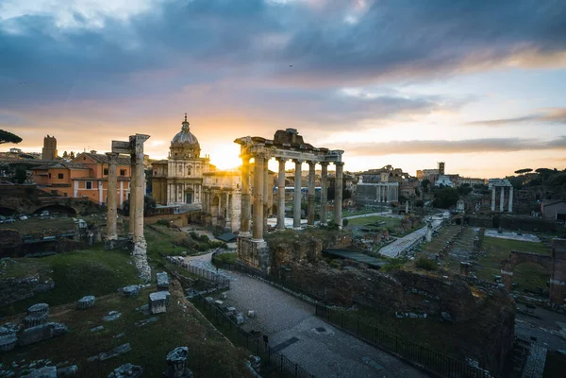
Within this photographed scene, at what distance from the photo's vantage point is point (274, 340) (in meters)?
10.4

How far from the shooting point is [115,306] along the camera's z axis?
32.6ft

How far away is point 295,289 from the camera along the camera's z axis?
14.9m

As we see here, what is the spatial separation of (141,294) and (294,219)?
45.0ft

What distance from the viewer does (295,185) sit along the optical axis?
23156 mm

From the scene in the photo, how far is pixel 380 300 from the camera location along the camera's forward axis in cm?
1275

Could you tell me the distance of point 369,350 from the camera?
1002 cm

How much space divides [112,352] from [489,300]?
1406 centimetres

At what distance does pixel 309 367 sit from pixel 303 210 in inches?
2131

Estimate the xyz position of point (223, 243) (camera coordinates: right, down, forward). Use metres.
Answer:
(-6.51, 5.89, 30.50)

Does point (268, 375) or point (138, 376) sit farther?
point (268, 375)

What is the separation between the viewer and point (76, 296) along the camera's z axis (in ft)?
38.3

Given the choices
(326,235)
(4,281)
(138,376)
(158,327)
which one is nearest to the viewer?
(138,376)

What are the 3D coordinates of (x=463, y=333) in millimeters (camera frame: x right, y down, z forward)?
(6908, 5501, 10734)

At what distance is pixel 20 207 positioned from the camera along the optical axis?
3228 centimetres

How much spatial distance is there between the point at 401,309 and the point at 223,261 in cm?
1230

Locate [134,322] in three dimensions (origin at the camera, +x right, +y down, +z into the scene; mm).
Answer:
(-4643, 4172, 8773)

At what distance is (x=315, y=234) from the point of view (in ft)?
68.8

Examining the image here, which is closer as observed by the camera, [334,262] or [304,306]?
[304,306]

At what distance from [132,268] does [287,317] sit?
9.11 m

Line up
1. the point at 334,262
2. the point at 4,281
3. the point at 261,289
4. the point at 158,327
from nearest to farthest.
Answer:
the point at 158,327 → the point at 4,281 → the point at 261,289 → the point at 334,262

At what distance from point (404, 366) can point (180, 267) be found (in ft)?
48.4

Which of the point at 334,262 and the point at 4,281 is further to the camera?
the point at 334,262
